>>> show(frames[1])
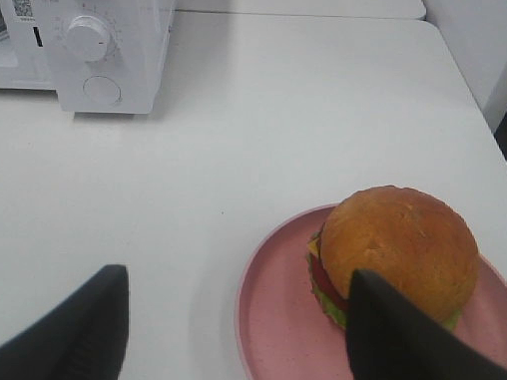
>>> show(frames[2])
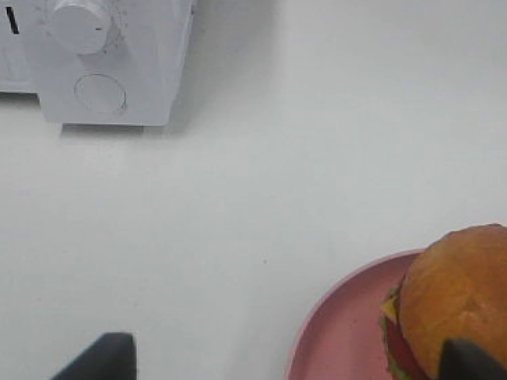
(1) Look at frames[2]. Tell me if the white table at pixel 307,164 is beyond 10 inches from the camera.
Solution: yes
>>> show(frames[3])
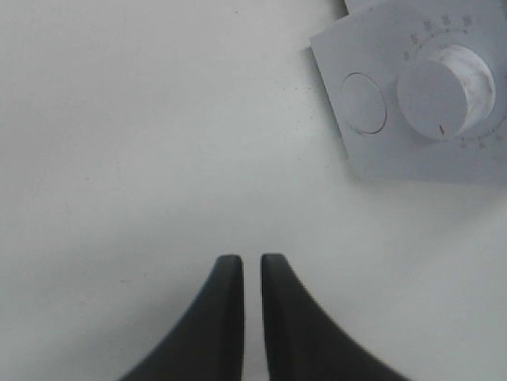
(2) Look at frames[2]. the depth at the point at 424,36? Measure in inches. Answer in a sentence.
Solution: The range from the camera to the point at 424,36 is 24.0 inches.
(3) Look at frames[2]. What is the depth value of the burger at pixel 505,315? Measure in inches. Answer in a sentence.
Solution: In camera coordinates, the burger at pixel 505,315 has a depth of 11.2 inches.
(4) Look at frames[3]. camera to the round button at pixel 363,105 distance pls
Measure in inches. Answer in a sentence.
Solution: Measured from the camera, the round button at pixel 363,105 is 10.0 inches away.
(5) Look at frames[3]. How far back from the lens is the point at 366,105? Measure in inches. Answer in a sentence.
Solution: The scene depth at the point at 366,105 is 9.8 inches.
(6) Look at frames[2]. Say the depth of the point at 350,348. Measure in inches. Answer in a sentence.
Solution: Along the camera's viewing axis, the point at 350,348 is 14.6 inches out.
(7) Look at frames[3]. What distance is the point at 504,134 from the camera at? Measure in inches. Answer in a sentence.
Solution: The scene depth at the point at 504,134 is 7.3 inches.
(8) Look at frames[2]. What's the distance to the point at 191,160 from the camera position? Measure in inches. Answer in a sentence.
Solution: The range from the camera to the point at 191,160 is 19.9 inches.
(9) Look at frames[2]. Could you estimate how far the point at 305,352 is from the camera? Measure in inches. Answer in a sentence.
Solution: The camera is separated from the point at 305,352 by 14.2 inches.
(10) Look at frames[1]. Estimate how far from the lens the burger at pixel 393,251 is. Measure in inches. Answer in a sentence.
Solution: The range from the camera to the burger at pixel 393,251 is 11.6 inches.
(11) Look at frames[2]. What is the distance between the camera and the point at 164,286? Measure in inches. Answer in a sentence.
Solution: The camera is separated from the point at 164,286 by 16.6 inches.
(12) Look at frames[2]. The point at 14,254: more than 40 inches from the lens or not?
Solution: no
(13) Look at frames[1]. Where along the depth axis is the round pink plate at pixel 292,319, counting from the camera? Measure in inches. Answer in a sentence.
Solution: The scene depth at the round pink plate at pixel 292,319 is 14.1 inches.
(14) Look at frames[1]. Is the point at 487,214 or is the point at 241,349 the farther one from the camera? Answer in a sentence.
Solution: Looking at the point at 487,214 and the point at 241,349, the one further back is the point at 487,214.
